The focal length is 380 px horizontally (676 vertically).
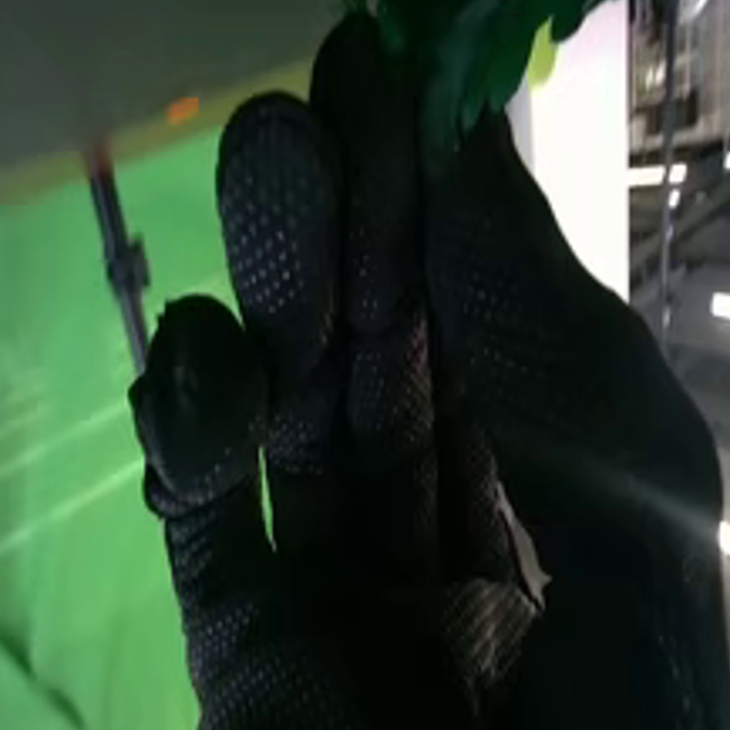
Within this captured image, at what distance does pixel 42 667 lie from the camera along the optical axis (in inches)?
43.68

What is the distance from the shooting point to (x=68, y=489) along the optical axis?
1.10m

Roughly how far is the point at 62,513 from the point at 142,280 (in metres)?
1.01

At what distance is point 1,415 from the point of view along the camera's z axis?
1020 millimetres

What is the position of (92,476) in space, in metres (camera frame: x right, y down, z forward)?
(-0.817, 0.187, 1.126)

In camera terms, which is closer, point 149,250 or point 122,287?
point 122,287

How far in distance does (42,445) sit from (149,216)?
1.551ft

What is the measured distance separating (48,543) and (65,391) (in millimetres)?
255

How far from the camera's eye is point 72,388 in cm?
108.4

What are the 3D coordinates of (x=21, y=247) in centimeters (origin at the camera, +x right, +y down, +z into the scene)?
(-92.1, -17.8, 100.7)

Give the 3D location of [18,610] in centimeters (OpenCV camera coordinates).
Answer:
(-98.6, 39.3, 107.0)

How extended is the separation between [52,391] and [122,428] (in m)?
0.18

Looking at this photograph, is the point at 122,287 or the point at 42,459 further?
the point at 42,459

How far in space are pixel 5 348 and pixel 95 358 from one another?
0.20 metres

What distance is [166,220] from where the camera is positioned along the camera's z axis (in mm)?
1107

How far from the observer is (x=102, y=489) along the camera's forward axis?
113.9 cm

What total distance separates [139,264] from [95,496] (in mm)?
982

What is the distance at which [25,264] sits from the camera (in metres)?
1.01

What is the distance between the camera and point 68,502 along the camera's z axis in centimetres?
110.5

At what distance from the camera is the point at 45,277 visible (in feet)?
3.39

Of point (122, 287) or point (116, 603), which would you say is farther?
point (116, 603)
